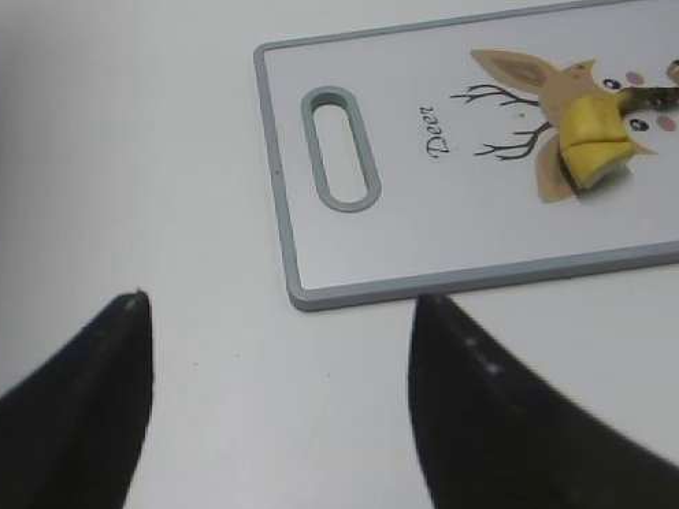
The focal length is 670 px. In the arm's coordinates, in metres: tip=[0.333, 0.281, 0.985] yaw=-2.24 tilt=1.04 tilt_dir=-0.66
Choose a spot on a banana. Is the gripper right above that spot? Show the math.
Banana: pixel (593, 127)
Spot straight below the gripper: below the picture
Gap right in the picture ≈ 0.187 m
Gap up in the picture ≈ 0.222 m
Picture right, in the arm's axes = (cos(yaw), sin(yaw)) = (cos(-2.24), sin(-2.24)) = (-0.620, -0.784)
Picture up, in the arm's axes = (-sin(yaw), cos(yaw)) = (0.784, -0.620)
Move = gap right × picture right + gap up × picture up = 0.187 × (-0.620, -0.784) + 0.222 × (0.784, -0.620) = (0.058, -0.284) m
New position = tip + move = (0.333, 0.281) + (0.058, -0.284) = (0.391, -0.003) m
Distance to move = √(0.058² + (-0.284)²) = 0.290 m
Lined up (within 0.02 m)? 0.290 ≥ 0.02, so no
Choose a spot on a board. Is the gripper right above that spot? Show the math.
Board: pixel (401, 255)
Spot straight below the gripper: below the picture
Gap right in the picture ≈ 0.070 m
Gap up in the picture ≈ 0.156 m
Picture right, in the arm's axes = (cos(yaw), sin(yaw)) = (cos(-2.24), sin(-2.24)) = (-0.620, -0.784)
Picture up, in the arm's axes = (-sin(yaw), cos(yaw)) = (0.784, -0.620)
Move = gap right × picture right + gap up × picture up = 0.070 × (-0.620, -0.784) + 0.156 × (0.784, -0.620) = (0.079, -0.152) m
New position = tip + move = (0.333, 0.281) + (0.079, -0.152) = (0.412, 0.129) m
Distance to move = √(0.079² + (-0.152)²) = 0.171 m
Lined up (within 0.02 m)? 0.171 ≥ 0.02, so no
